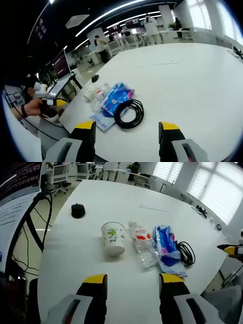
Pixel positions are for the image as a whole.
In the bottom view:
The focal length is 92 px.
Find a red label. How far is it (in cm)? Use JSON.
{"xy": [141, 237], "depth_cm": 27.9}
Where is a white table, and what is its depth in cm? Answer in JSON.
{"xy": [99, 204], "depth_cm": 45.8}
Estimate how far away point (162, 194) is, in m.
1.188
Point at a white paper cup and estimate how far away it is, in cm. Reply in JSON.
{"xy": [113, 238], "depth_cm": 23.4}
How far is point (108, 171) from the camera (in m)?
2.265
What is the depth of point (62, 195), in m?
1.869
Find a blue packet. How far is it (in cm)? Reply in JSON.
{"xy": [167, 246], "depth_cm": 30.9}
